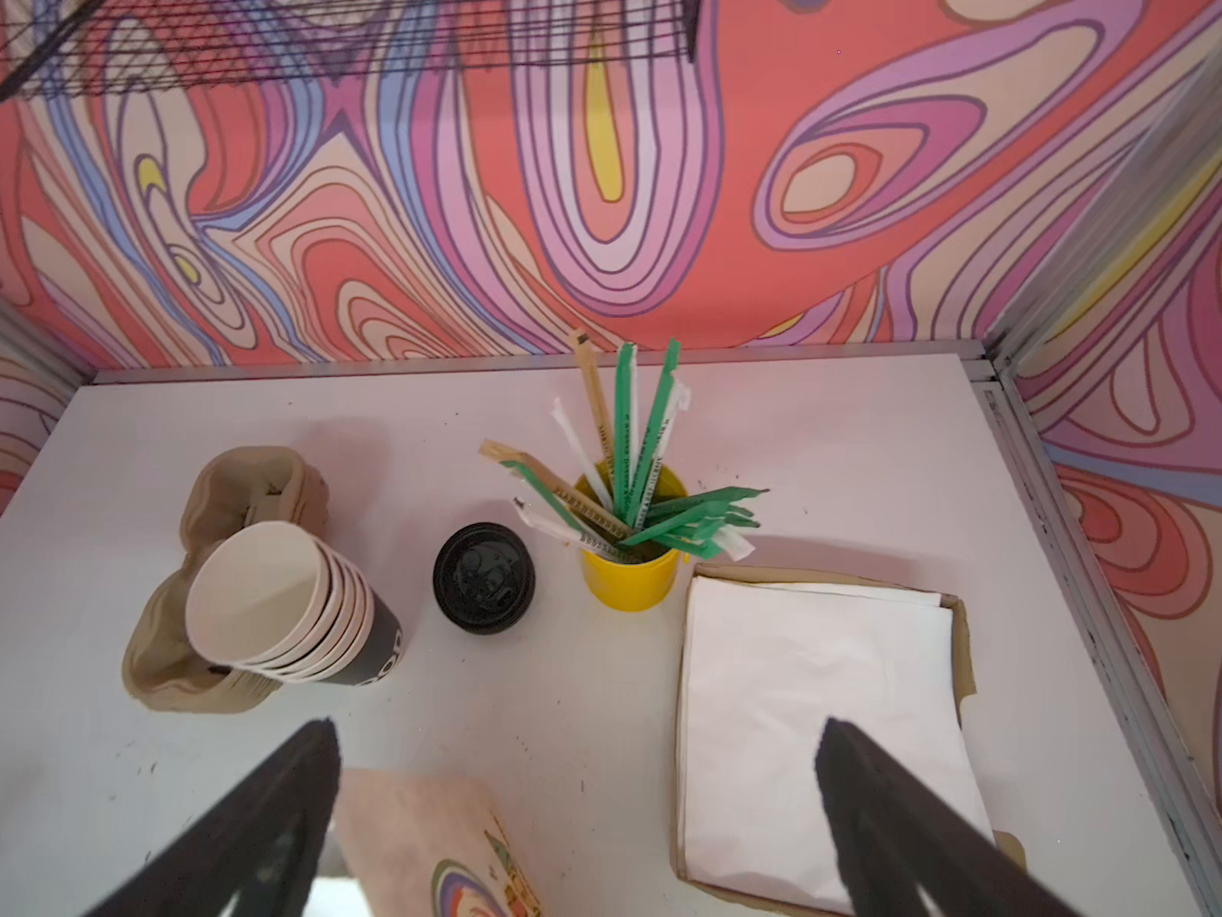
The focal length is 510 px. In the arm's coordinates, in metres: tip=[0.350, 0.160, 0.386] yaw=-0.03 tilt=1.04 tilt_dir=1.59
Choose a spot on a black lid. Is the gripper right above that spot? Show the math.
Black lid: at (484, 578)
Spot straight below the gripper: (615, 801)
Error right in the picture ~ -0.119 m
Error up in the picture ~ 0.166 m
Picture right, in the arm's axes = (cos(yaw), sin(yaw)) = (cos(-0.03), sin(-0.03)) = (1.000, -0.030)
Picture up, in the arm's axes = (-sin(yaw), cos(yaw)) = (0.030, 1.000)
Move = error right * picture right + error up * picture up = -0.119 * (1.000, -0.030) + 0.166 * (0.030, 1.000) = (-0.114, 0.170) m
Target = tip + move = (0.350, 0.160) + (-0.114, 0.170) = (0.236, 0.330) m
Distance to move = sqrt((-0.114)**2 + 0.170**2) = 0.205 m
Lined up (within 0.02 m)? 0.205 >= 0.02, so no
